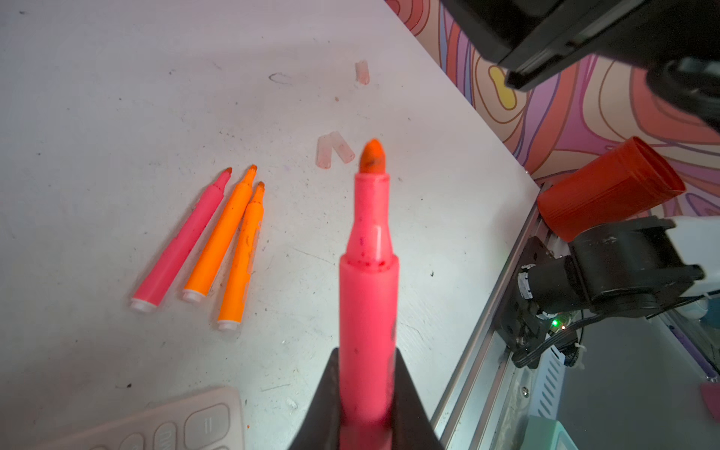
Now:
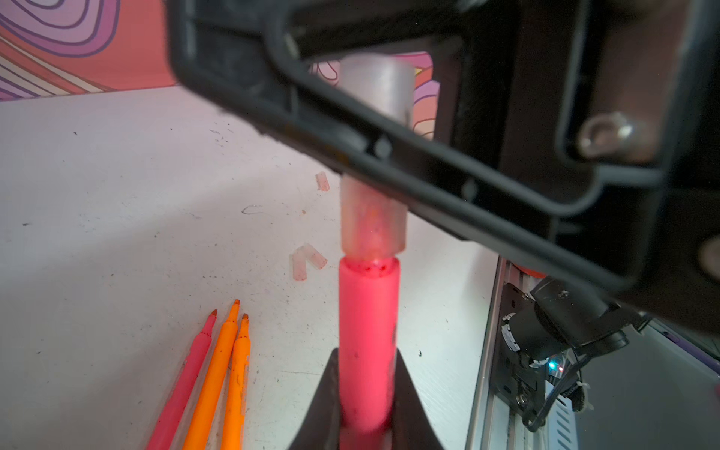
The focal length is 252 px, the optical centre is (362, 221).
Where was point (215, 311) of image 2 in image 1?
[229, 169]
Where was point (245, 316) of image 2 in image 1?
[261, 184]
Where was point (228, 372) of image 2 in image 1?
[237, 232]
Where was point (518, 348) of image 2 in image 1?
[530, 296]
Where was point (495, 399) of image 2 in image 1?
[495, 334]
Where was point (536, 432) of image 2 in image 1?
[524, 370]
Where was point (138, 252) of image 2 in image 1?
[149, 83]
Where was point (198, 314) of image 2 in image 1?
[212, 167]
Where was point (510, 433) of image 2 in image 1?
[502, 366]
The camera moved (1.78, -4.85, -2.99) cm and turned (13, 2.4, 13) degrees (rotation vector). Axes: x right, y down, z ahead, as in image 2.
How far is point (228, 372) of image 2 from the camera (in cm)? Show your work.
Match in image 1: (237, 232)
Lens distortion: small, but non-square pixels can throw off triangulation
Depth ≈ 23.4 cm
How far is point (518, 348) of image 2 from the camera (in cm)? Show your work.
Match in image 1: (530, 296)
Lens distortion: small, but non-square pixels can throw off triangulation
Depth ≈ 34.9 cm
